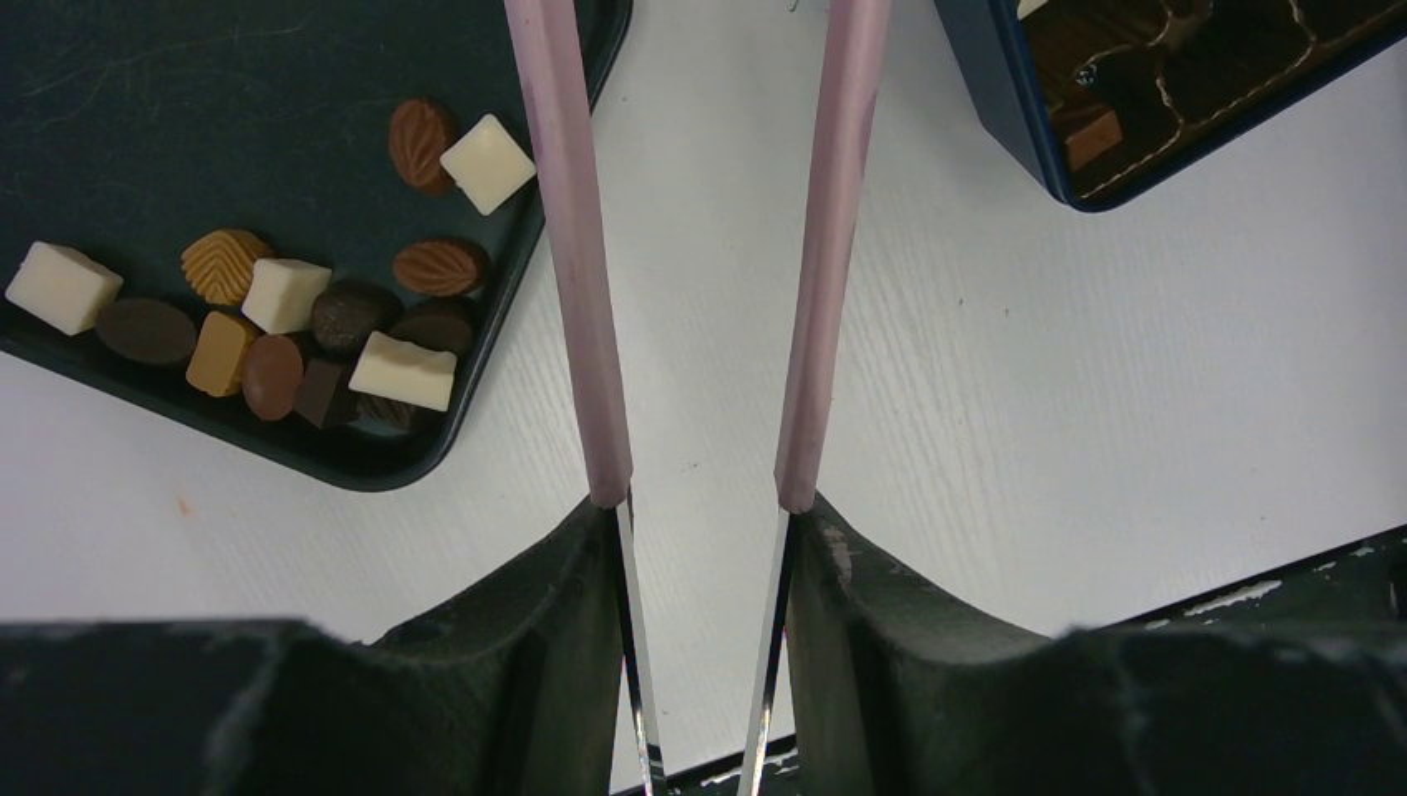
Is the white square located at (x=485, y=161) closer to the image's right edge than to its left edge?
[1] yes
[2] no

[2]

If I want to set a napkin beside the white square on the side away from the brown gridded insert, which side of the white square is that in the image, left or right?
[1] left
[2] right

[1]

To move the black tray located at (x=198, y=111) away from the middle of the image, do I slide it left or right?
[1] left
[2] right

[1]

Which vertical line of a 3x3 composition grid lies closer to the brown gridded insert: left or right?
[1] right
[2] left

[1]

